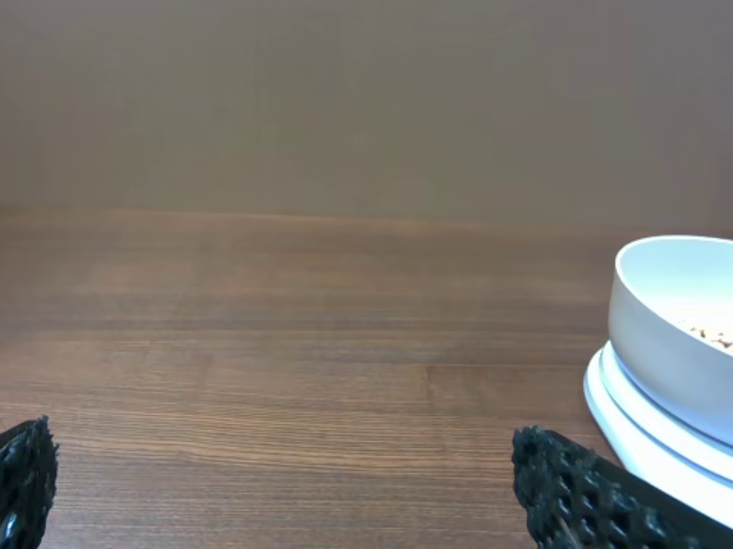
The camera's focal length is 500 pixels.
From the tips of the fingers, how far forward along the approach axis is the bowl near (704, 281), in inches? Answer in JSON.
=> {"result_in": 9.4}
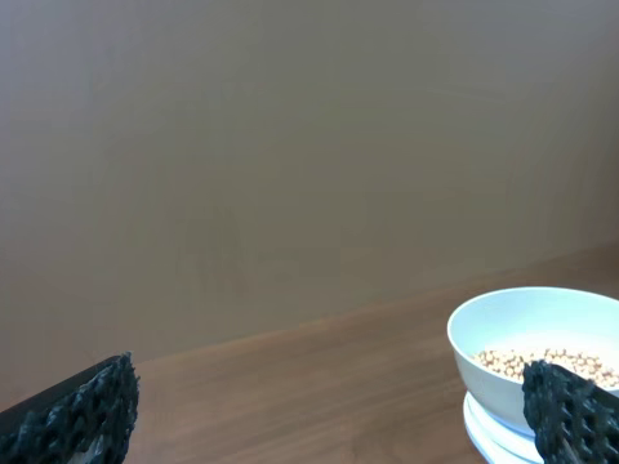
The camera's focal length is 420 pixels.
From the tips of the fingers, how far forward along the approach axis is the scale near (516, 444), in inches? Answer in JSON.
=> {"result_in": 5.8}
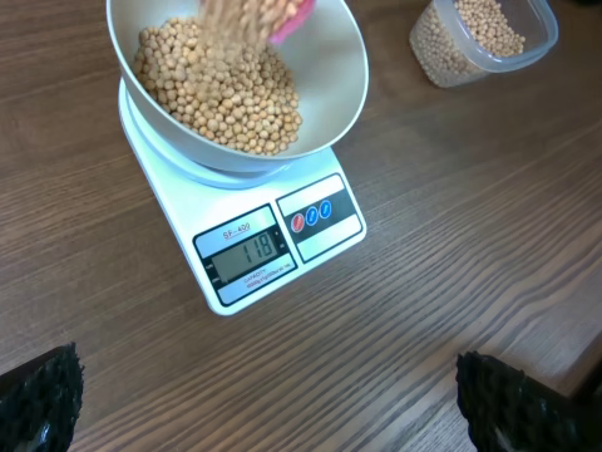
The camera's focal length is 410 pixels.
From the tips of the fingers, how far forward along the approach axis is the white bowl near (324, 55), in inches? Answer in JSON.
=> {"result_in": 10.3}
